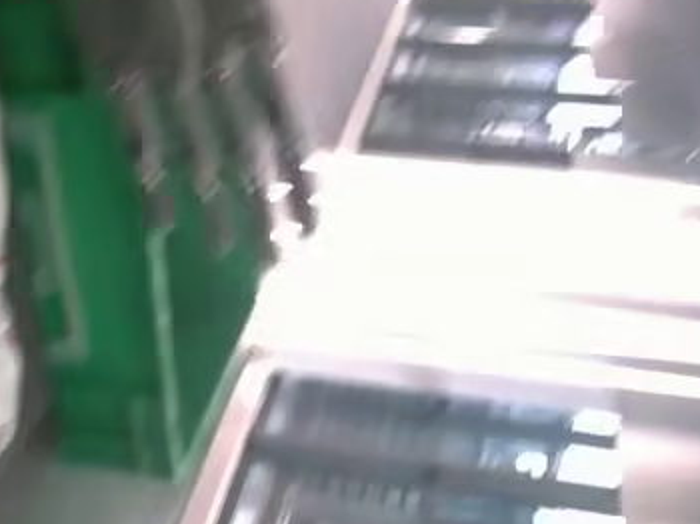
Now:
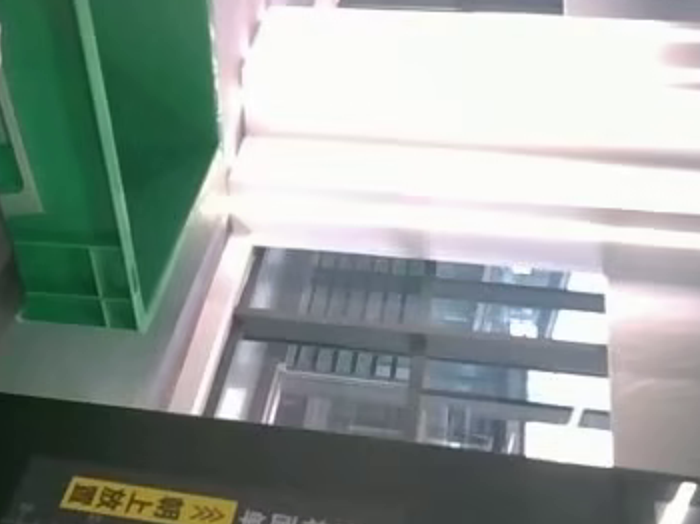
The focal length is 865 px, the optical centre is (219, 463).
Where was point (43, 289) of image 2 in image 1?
[78, 432]
